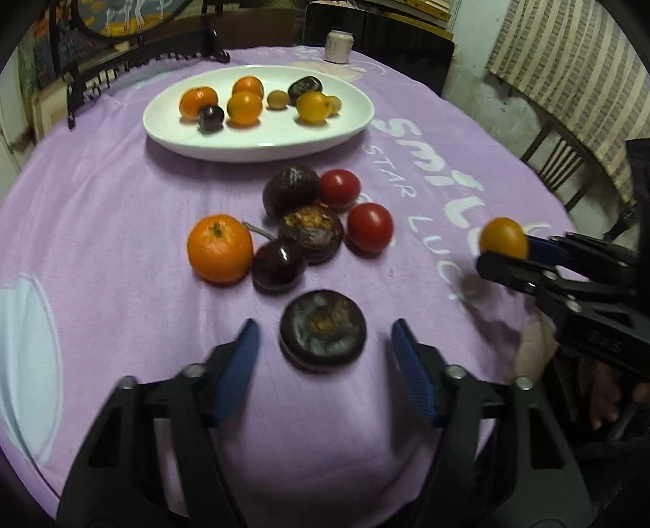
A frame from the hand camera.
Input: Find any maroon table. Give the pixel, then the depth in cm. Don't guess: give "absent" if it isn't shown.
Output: absent
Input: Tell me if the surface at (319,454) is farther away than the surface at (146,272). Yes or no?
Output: No
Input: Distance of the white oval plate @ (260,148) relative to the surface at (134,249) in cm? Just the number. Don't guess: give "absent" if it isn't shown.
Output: 11.2
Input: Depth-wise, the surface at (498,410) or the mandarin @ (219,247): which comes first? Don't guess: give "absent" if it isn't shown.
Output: surface at (498,410)
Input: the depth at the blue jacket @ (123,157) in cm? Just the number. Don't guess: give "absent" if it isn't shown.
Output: absent
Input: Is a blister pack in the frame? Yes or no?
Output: No
